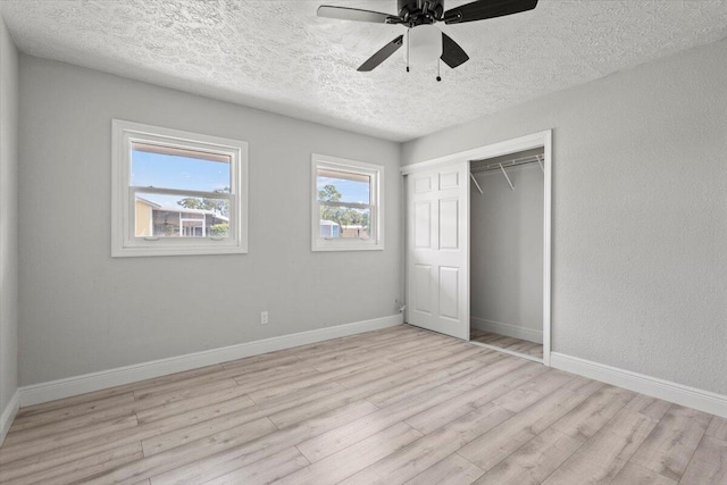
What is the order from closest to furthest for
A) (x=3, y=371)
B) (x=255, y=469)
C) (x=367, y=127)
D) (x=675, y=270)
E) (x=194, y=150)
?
(x=255, y=469), (x=3, y=371), (x=675, y=270), (x=194, y=150), (x=367, y=127)

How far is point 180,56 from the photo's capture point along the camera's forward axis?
8.75 ft

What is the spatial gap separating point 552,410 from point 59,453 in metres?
3.15

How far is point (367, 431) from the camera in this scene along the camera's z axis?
2.24 m

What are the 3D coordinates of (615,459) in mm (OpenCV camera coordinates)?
(1405, 1212, 1950)

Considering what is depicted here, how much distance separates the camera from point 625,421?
2.35m

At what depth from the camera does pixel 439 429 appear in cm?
225

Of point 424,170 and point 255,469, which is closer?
point 255,469

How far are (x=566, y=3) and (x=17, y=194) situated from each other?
12.8 ft

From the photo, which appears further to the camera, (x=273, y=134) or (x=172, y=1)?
(x=273, y=134)

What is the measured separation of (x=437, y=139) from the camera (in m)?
4.50

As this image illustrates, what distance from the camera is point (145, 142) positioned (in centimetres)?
313

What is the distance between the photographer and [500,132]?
3.78 metres

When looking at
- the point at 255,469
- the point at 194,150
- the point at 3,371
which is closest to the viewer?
the point at 255,469

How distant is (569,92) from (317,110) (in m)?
2.46

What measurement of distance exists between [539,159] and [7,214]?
471cm

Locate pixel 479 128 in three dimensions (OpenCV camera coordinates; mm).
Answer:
(1326, -1294, 3979)

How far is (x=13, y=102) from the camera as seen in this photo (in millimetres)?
2428

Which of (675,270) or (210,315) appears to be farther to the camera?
(210,315)

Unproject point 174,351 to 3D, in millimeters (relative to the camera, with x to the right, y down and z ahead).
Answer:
(-1740, 1003, 3213)

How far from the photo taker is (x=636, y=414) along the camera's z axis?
2.45 metres

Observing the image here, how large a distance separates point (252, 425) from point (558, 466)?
72.4 inches

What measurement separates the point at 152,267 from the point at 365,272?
2.42 meters
